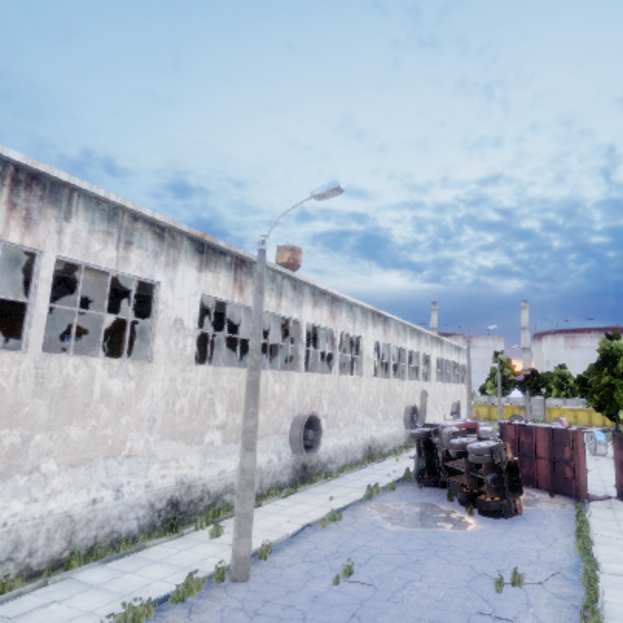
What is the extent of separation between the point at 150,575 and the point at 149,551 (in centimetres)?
197

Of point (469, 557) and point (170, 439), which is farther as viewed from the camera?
point (170, 439)

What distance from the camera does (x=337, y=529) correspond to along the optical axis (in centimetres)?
1742

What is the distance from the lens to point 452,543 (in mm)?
15995

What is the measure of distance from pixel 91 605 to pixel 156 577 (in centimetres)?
184

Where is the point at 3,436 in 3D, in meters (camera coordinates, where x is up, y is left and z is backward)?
(-2.91, 7.16, -12.41)

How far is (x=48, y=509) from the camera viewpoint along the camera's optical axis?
43.9 ft

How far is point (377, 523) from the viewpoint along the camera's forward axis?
18.2m

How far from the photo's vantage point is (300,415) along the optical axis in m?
24.4

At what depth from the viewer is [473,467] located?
2099 centimetres

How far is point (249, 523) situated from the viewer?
13007mm

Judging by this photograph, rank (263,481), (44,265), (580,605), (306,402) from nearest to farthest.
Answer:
(580,605) → (44,265) → (263,481) → (306,402)

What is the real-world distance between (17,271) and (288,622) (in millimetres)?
22951

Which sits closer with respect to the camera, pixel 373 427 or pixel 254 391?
pixel 254 391

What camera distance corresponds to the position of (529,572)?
13.5 meters

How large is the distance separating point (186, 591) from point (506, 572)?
329 inches

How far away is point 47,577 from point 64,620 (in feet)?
8.84

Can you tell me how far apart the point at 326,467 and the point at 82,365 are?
53.9 feet

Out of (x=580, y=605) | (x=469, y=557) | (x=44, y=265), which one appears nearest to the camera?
(x=580, y=605)

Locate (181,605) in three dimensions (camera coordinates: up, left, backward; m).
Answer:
(-6.46, 2.80, -11.55)

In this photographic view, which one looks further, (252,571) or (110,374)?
(110,374)

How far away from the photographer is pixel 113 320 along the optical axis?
73.1 ft

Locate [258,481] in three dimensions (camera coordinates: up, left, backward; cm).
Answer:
(-717, 212, -2160)
